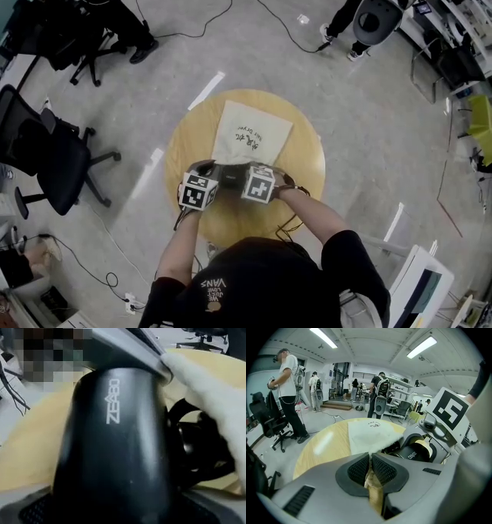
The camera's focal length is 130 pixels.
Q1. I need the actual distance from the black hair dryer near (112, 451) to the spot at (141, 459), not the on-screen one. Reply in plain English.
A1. The real-world distance between the black hair dryer near (112, 451) and the spot at (141, 459) is approximately 0.023 meters.

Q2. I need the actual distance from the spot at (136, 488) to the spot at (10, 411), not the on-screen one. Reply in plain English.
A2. The real-world distance between the spot at (136, 488) and the spot at (10, 411) is approximately 2.074 meters.

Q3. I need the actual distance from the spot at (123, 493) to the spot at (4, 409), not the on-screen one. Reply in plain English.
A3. The real-world distance between the spot at (123, 493) and the spot at (4, 409) is approximately 2.230 meters.

